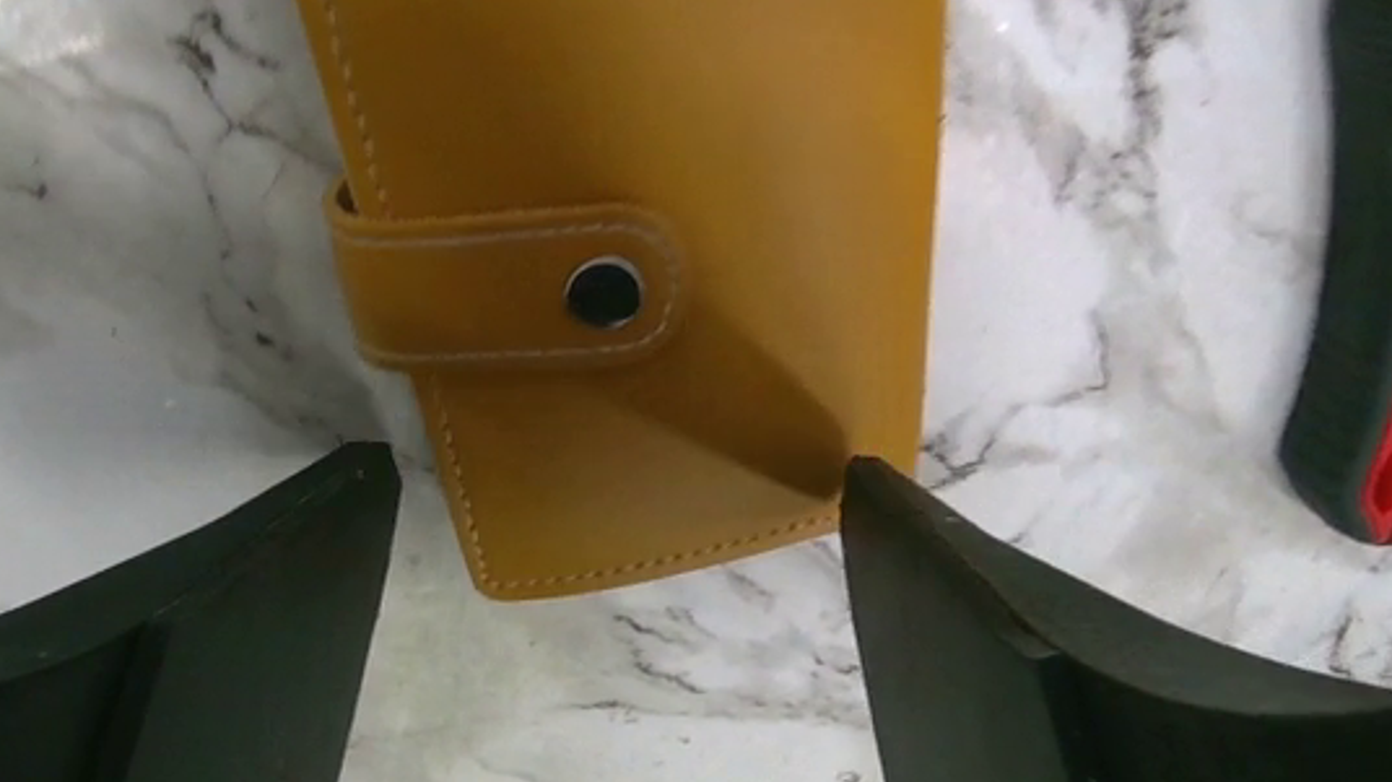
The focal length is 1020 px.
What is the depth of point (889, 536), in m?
0.119
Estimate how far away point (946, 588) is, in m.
0.096
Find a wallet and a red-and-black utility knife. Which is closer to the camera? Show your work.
Wallet: at (624, 9), depth ≈ 10.9 cm
Red-and-black utility knife: at (1380, 432), depth ≈ 18.3 cm
Depths: 10.9 < 18.3
Answer: wallet
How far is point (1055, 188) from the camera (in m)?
0.160
